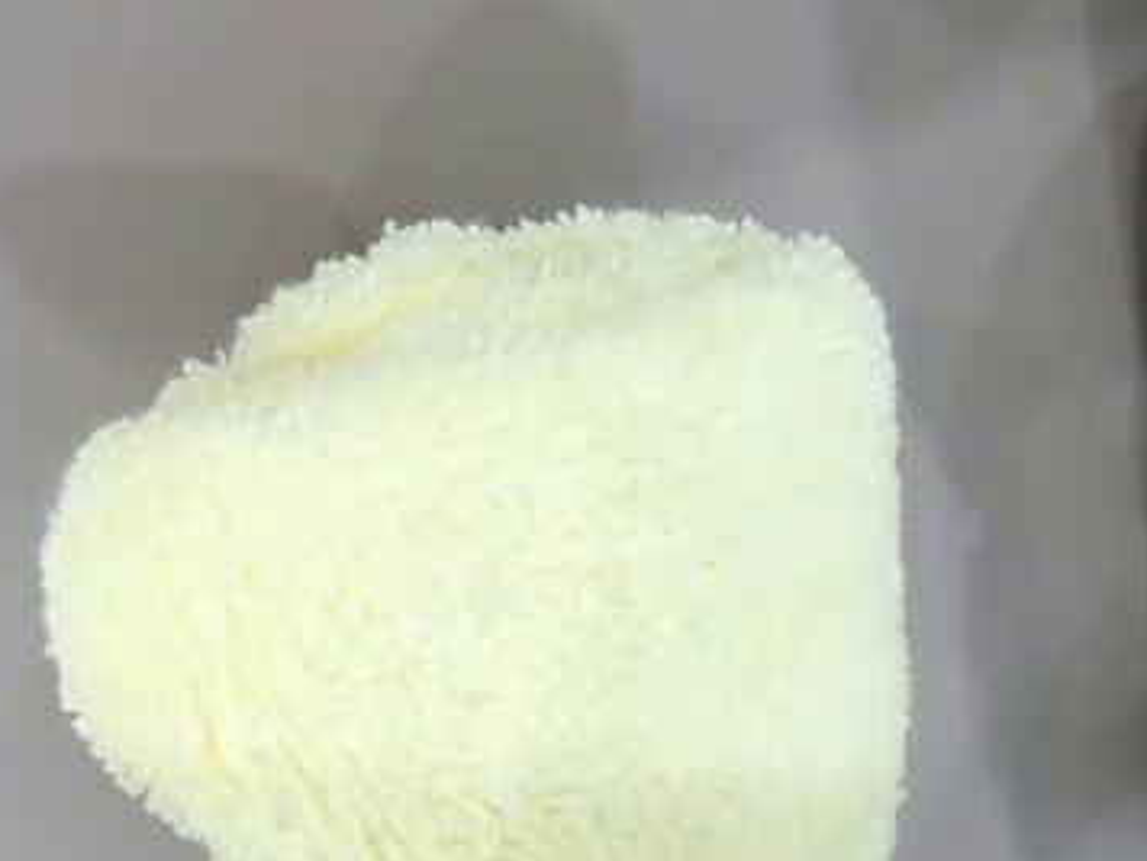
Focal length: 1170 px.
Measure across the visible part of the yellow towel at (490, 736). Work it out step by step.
True size ≈ 6.2 cm
Endpoints: (99, 755), (904, 717)
Size in the image = √((904 - 99)² + (755 - 717)²) = 806 px
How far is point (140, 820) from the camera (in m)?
0.17
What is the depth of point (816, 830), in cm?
8.4
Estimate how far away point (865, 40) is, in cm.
16.4
